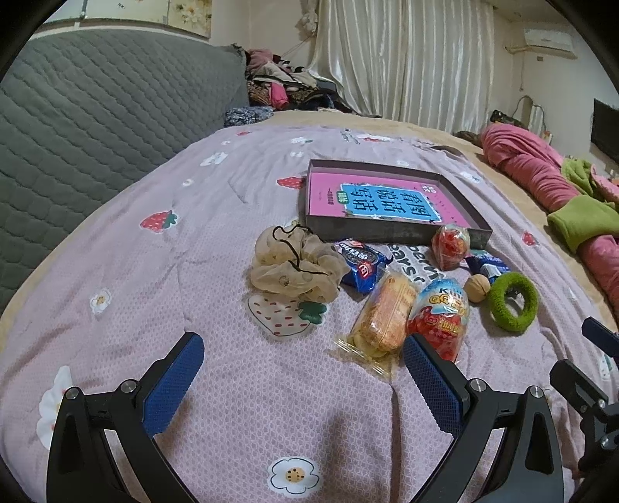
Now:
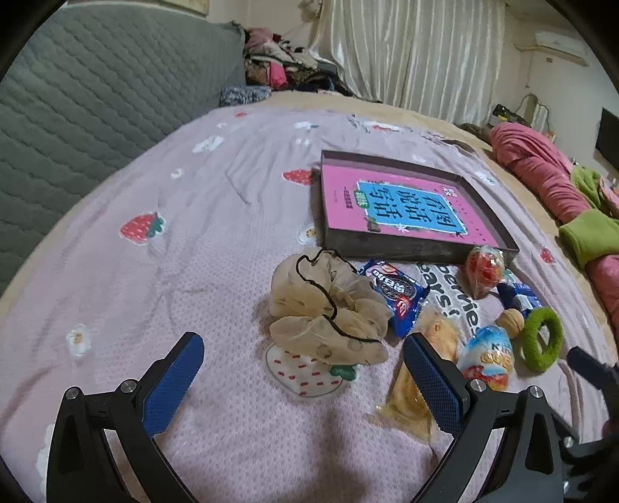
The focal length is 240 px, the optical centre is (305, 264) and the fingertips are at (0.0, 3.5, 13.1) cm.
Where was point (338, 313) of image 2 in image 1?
[301, 262]
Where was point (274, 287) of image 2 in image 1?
[257, 250]
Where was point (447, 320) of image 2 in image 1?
[404, 277]
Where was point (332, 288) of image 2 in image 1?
[302, 253]
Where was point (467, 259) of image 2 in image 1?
[433, 237]
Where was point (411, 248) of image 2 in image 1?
[382, 231]
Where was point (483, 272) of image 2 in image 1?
[445, 244]
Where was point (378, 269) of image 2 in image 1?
[345, 243]
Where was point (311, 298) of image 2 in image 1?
[281, 252]
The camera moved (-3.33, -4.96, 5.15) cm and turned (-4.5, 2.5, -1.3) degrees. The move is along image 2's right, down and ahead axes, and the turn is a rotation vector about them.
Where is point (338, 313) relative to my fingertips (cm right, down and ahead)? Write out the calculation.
Same point in image 1: (301, 262)
Lens distortion: small
With the camera's turn undone = (301, 262) rotated by (4.5, -2.5, 1.3) degrees = (291, 243)
Disparity in y = 243 − 313 = -70 px
Pixels from centre = 243 − 264 = -21 px
Depth = (focal length × move down − pixels from centre × move ahead) ÷ disparity = (240 × (-4.96) − (-21) × 5.15) ÷ (-70) = (-1190.4 − (-108.15)) ÷ (-70) = -1082.25 ÷ (-70) = 15.5 cm
Right of the camera = (x − centre x) × depth ÷ focal length = (338 − 305) × 15.5 ÷ 240 = 2.1 cm
Down from the camera = (y − centre y) × depth ÷ focal length = (313 − 264) × 15.5 ÷ 240 = 3.2 cm
Offset = (right, down, depth) − fingertips = (2.1, 3.2, 15.5) − (0.0, 3.5, 13.1) = (2.1, -0.3, 2.4) cm
Between the fingers? no
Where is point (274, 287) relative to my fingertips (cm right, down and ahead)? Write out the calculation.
Same point in image 1: (257, 250)
Lens distortion: small
With the camera's turn undone = (257, 250) rotated by (4.5, -2.5, 1.3) degrees = (246, 229)
Disparity in y = 229 − 287 = -58 px
Pixels from centre = 229 − 264 = -35 px
Depth = (focal length × move down − pixels from centre × move ahead) ÷ disparity = (240 × (-4.96) − (-35) × 5.15) ÷ (-58) = (-1190.4 − (-180.25)) ÷ (-58) = -1010.15 ÷ (-58) = 17.4 cm
Right of the camera = (x − centre x) × depth ÷ focal length = (274 − 305) × 17.4 ÷ 240 = -2.2 cm
Down from the camera = (y − centre y) × depth ÷ focal length = (287 − 264) × 17.4 ÷ 240 = 1.7 cm
Offset = (right, down, depth) − fingertips = (-2.2, 1.7, 17.4) − (0.0, 3.5, 13.1) = (-2.2, -1.8, 4.3) cm
Between the fingers? no
